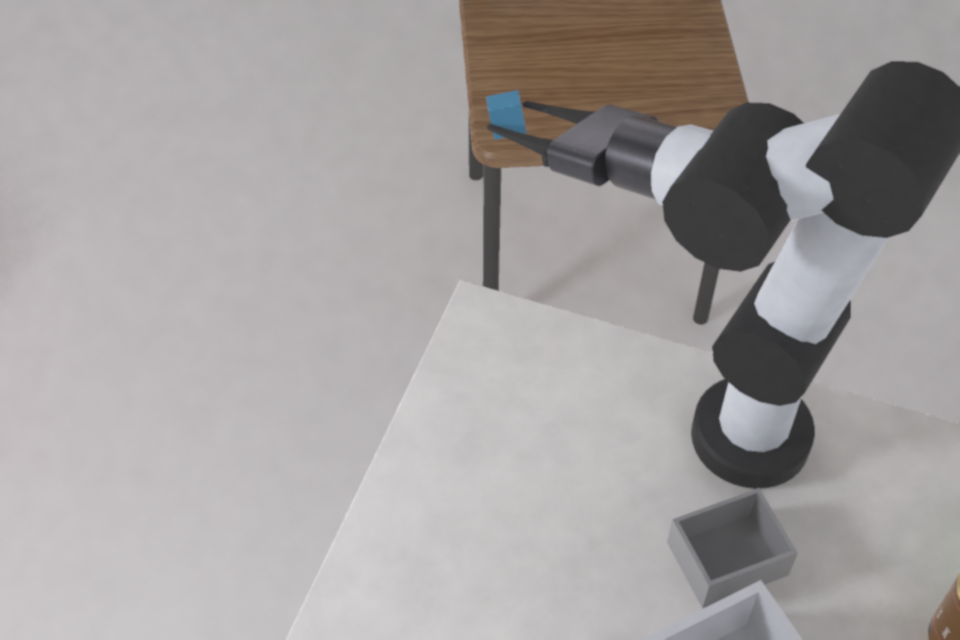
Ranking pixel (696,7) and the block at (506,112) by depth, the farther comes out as pixel (696,7).
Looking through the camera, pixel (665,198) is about 1.1 m away.
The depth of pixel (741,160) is 1.1 m.
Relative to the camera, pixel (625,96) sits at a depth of 2.1 m.
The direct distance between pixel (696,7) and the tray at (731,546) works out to 1.1 m.
